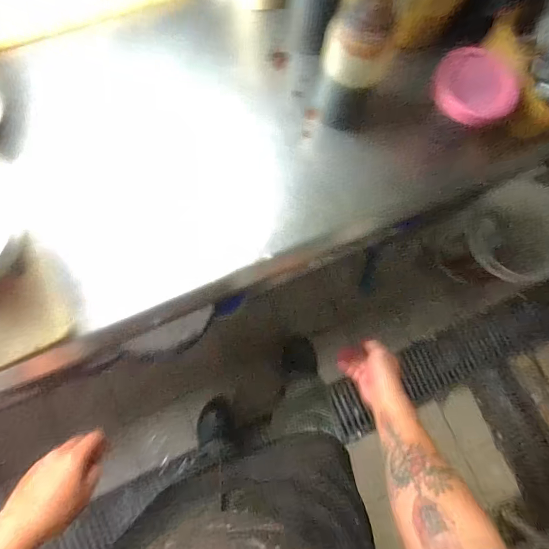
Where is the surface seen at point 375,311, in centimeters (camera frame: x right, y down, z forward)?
(38.5, 14.3, 140.1)

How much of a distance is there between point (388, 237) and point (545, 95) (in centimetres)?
91.2

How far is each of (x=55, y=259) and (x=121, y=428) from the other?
1.084 meters

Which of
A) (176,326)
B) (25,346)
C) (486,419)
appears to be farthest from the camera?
(486,419)

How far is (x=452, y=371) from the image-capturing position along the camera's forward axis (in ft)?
4.498

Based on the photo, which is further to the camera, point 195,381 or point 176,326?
point 195,381

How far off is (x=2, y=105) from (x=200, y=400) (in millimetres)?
1067

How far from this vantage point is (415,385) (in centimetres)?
140.0

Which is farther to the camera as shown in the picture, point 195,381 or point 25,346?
point 195,381

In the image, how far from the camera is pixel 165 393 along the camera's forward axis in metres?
1.315

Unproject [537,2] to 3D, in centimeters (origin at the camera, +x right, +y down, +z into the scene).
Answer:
(31.3, -32.3, 43.4)

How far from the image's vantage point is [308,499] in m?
0.561

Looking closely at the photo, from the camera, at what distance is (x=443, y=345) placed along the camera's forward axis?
4.577 feet

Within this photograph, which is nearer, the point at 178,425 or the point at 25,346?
the point at 25,346

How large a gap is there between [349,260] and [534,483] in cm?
96.9

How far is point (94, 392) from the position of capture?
130.2 cm

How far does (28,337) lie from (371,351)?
0.494 meters

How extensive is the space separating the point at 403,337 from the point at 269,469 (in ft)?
3.050

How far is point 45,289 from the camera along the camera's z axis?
424 mm

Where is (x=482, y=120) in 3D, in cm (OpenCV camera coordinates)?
(24.0, -17.8, 42.2)

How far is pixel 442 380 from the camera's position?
138.3 cm

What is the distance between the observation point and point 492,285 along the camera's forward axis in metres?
1.286

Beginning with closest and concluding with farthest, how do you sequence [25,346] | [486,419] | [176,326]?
[25,346] → [176,326] → [486,419]
